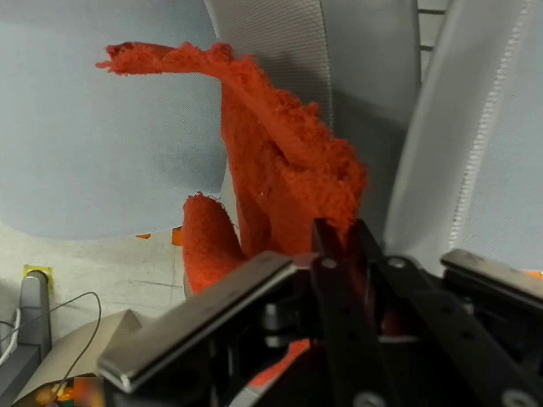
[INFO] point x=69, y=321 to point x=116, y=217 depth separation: 23.6 inches
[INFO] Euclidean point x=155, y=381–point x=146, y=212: 25.2 inches
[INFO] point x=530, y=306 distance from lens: 4.2 inches
